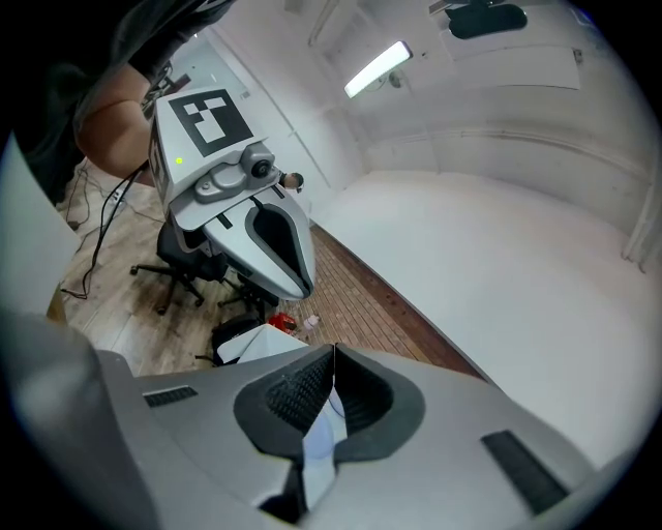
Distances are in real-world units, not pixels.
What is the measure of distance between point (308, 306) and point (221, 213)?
1687 mm

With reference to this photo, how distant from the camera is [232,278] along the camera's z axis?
2.022 metres

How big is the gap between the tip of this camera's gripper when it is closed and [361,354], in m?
0.030

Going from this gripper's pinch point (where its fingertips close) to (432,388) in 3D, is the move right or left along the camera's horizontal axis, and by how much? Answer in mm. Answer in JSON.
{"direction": "right", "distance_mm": 50}

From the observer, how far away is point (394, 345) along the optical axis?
0.984m

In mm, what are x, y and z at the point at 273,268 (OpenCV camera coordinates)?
(-49, 2, 127)

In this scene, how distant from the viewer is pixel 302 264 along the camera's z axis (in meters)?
0.146

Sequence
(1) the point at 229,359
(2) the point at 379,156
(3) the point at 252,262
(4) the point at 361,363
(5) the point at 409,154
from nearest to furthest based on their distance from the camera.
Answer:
(4) the point at 361,363, (3) the point at 252,262, (1) the point at 229,359, (5) the point at 409,154, (2) the point at 379,156

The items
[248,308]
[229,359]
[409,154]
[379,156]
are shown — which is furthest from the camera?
[379,156]

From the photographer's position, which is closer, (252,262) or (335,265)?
(252,262)

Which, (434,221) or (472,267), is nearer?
(472,267)

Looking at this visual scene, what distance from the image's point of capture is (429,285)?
3.222 feet

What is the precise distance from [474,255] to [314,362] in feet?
4.380

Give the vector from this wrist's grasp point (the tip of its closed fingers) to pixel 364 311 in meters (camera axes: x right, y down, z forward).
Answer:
(0.285, 0.331, 1.202)

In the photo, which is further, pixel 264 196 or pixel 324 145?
pixel 324 145

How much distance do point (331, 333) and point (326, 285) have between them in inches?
24.12

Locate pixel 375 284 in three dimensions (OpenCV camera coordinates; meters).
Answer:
(0.407, 0.164, 1.428)

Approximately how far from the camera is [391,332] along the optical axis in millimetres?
1055

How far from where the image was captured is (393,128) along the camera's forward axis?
6.542ft

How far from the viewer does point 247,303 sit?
75.10 inches

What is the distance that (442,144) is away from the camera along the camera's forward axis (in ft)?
4.928

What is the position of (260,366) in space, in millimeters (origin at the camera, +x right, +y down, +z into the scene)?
(-38, 53, 70)

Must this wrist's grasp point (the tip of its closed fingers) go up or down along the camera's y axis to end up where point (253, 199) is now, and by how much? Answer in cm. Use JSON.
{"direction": "up", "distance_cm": 11.5}

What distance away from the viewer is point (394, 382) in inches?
2.40

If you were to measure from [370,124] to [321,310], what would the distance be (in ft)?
10.860

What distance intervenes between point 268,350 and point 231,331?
694 mm

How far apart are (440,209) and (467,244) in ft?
1.927
